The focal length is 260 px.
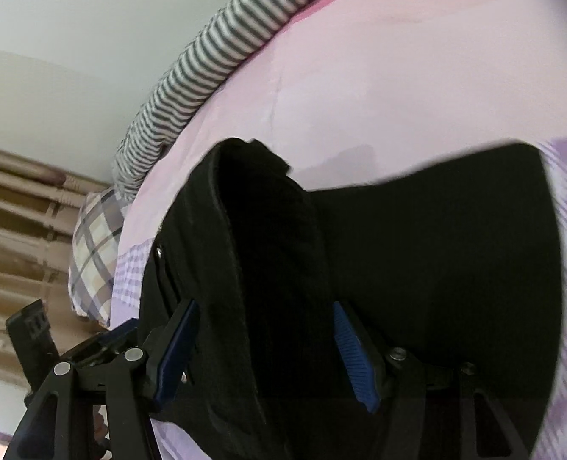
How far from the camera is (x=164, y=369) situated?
68 mm

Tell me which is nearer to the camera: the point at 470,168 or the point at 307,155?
the point at 470,168

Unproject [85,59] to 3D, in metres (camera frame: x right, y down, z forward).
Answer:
(-0.471, -0.424, 0.393)

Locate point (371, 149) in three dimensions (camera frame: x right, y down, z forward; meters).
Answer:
(0.051, -0.046, 0.139)

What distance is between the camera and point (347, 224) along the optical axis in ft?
0.43

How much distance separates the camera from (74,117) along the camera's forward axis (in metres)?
0.58

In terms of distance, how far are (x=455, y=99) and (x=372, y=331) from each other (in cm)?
12.2

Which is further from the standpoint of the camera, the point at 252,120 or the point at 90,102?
the point at 90,102

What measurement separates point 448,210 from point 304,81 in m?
0.17

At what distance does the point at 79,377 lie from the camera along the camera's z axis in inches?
2.21

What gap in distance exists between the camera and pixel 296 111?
20.3 cm

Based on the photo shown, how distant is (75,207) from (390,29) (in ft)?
4.28

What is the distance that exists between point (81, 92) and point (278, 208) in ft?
2.50

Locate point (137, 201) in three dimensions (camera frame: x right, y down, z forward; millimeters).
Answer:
(-395, -80, 631)

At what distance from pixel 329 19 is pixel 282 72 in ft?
0.27

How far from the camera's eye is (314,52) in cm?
20.6

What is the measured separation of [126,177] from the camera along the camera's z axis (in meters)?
0.56

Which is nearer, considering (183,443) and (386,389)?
(386,389)

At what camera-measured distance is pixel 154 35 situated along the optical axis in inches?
15.13

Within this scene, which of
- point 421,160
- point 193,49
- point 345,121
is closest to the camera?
point 421,160

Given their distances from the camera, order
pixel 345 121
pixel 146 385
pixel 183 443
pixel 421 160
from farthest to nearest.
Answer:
pixel 183 443 → pixel 345 121 → pixel 421 160 → pixel 146 385

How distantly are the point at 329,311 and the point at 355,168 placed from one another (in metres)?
0.08

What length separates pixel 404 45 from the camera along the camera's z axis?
0.432 ft
